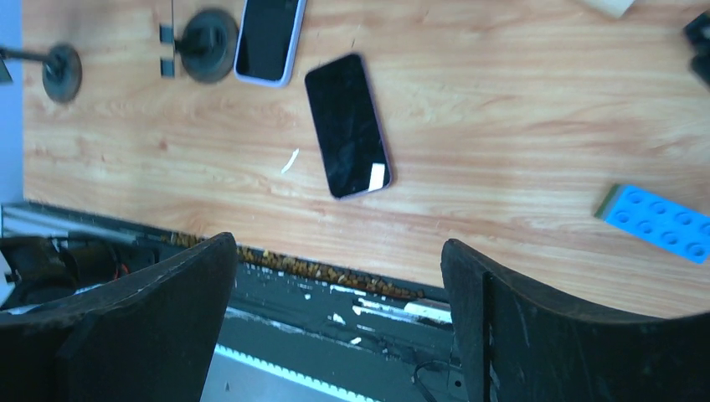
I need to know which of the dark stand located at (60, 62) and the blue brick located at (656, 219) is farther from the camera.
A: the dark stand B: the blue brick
A

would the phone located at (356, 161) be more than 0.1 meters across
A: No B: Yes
A

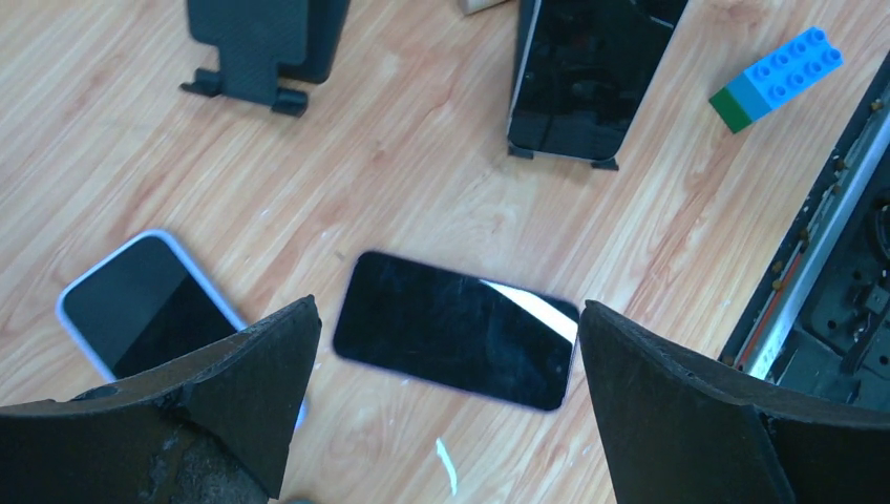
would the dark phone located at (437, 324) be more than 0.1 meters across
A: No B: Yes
A

